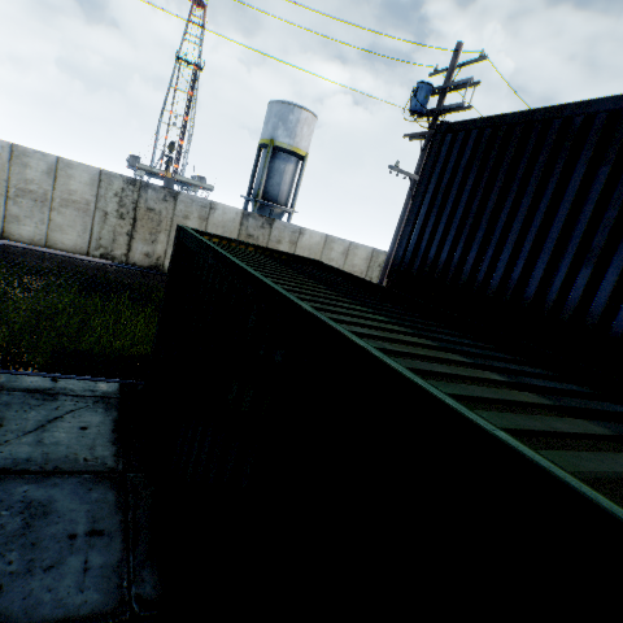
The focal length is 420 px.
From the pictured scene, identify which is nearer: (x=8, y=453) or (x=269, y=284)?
(x=269, y=284)

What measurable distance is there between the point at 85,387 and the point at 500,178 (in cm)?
747

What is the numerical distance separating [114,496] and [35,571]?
116cm

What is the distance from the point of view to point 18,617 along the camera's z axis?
3.05 meters

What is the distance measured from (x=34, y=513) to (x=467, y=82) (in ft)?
44.1

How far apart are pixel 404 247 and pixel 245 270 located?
547cm

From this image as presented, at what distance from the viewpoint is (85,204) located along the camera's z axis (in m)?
13.3

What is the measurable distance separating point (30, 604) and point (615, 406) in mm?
4583

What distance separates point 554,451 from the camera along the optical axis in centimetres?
157

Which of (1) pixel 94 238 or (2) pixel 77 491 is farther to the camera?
(1) pixel 94 238

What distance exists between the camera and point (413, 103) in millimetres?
12979

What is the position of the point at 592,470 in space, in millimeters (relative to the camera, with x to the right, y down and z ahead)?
(977, 557, 1486)

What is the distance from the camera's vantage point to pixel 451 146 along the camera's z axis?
772 centimetres

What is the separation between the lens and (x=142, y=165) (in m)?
69.9

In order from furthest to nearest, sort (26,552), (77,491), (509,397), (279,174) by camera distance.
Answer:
(279,174) > (77,491) > (26,552) > (509,397)

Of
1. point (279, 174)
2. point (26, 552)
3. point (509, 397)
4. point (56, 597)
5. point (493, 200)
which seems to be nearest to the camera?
point (509, 397)

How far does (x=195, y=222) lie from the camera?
14951 millimetres

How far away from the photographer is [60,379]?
675cm

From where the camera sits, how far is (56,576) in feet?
11.3

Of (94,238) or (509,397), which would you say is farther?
(94,238)

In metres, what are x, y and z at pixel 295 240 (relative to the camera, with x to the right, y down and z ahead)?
(-0.71, -2.84, 16.81)

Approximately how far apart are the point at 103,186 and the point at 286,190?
73.8 feet

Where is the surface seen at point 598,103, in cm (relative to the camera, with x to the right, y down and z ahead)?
(359, -261, 551)
